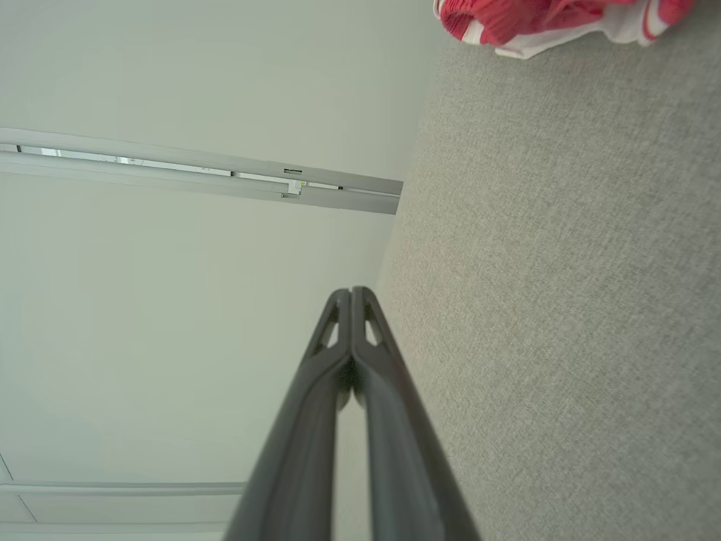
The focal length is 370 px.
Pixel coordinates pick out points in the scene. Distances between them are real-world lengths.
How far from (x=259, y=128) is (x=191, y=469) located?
0.951 metres

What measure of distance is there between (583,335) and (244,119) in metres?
0.626

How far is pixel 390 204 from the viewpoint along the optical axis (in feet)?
2.423

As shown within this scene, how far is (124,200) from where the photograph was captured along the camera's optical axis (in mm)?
655

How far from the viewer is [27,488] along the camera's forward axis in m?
0.965

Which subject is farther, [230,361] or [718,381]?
[230,361]

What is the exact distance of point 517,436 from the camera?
19.8 cm

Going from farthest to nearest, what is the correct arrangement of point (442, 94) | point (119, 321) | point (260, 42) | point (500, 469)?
1. point (119, 321)
2. point (260, 42)
3. point (442, 94)
4. point (500, 469)

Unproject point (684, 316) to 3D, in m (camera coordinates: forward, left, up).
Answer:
(0.131, -0.112, -0.016)

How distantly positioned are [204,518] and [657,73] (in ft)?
4.480

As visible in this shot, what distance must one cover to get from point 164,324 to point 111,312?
4.37 inches

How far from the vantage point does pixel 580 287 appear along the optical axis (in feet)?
0.558

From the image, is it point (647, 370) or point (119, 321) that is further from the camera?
point (119, 321)

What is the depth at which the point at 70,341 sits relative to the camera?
0.775m

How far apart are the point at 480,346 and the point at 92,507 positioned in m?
1.339

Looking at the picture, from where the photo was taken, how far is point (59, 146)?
0.603 meters

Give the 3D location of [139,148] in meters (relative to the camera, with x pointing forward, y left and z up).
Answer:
(0.626, 0.389, 0.214)

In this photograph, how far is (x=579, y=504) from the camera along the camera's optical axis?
0.532 feet

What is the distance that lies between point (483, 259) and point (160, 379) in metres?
0.876

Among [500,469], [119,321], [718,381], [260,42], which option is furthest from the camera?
[119,321]

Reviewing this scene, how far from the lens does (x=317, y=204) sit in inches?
28.34

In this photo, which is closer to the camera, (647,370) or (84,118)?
(647,370)

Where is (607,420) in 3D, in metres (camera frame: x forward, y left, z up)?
(0.154, -0.100, -0.061)
